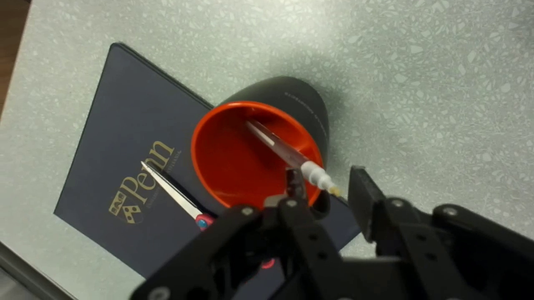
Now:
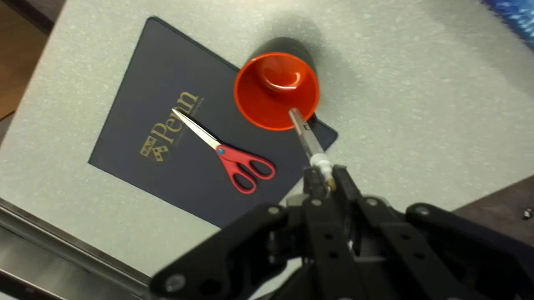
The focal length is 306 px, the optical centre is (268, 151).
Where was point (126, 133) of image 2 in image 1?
[93, 184]
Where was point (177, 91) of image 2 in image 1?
[150, 139]
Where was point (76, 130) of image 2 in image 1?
[50, 172]
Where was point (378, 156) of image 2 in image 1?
hidden
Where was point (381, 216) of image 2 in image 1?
on the gripper
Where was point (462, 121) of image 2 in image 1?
out of view
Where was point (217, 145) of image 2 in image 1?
[198, 214]
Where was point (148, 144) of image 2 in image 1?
[117, 201]
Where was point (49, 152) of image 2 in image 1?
[27, 192]
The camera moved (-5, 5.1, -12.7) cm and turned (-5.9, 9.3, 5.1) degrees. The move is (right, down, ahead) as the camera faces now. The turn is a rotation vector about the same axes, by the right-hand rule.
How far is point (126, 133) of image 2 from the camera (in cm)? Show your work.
Same point in image 1: (93, 184)
Lens distortion: small
Without the rotation = (93, 184) rotated by (5.9, -9.3, -5.1) degrees = (25, 174)
Shift in x = 25 - 126 = -101 px
Pixels from centre = 25 - 268 = -243 px
Depth = (focal length * move right - pixels from centre * move ahead) / shift = (306 * (-5) - (-243) * (-12.7)) / (-101) = (-1530 - 3086.1) / (-101) = -4616.1 / (-101) = 45.7 cm
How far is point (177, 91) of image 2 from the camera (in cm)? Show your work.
Same point in image 1: (150, 139)
Lens distortion: small
Without the rotation = (150, 139) rotated by (5.9, -9.3, -5.1) degrees = (85, 119)
Shift in x = 85 - 177 = -92 px
Pixels from centre = 85 - 268 = -183 px
Depth = (focal length * move right - pixels from centre * move ahead) / shift = (306 * (-5) - (-183) * (-12.7)) / (-92) = (-1530 - 2324.1) / (-92) = -3854.1 / (-92) = 41.9 cm
